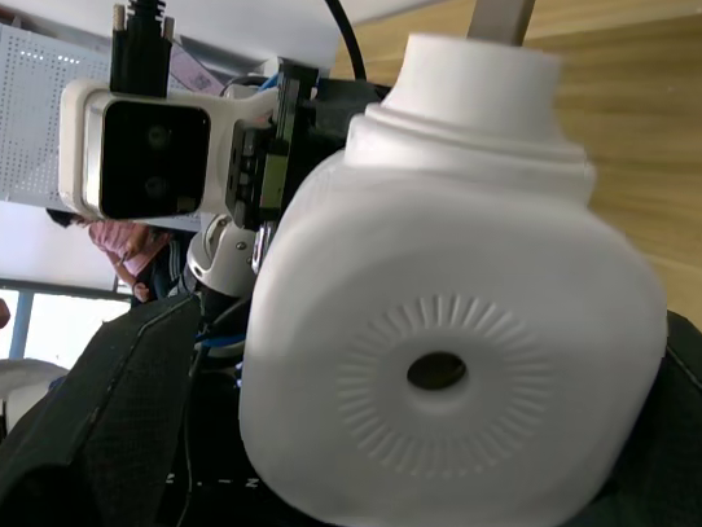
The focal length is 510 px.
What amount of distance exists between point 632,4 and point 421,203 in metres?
0.339

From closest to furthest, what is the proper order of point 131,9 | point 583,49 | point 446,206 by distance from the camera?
point 446,206
point 131,9
point 583,49

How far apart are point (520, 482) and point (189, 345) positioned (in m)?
0.059

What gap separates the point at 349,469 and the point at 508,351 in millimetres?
32

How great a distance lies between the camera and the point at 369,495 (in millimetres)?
85

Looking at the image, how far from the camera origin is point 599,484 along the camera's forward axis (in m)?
0.082

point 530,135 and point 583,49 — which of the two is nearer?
point 530,135

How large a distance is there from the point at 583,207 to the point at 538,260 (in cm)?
1.1

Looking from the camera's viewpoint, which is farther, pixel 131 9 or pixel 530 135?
pixel 131 9

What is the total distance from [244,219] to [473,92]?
0.123m

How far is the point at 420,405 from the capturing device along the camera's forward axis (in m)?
0.078

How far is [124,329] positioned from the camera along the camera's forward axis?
75mm

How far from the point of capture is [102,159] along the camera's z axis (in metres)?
0.162

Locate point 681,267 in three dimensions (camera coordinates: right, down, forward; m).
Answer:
(0.176, 0.002, 0.271)

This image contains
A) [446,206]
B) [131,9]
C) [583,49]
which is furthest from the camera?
[583,49]

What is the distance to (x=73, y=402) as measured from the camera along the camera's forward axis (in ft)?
0.204

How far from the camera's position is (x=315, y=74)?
0.546ft

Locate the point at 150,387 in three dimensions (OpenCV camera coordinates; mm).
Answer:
(-29, 18, 74)

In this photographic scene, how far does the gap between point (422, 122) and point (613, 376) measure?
0.044 m

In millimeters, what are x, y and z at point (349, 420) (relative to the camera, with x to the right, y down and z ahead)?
(0, 24, 78)

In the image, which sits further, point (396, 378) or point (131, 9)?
point (131, 9)

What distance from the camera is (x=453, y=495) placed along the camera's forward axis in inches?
3.30

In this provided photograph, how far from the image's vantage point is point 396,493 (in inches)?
3.32
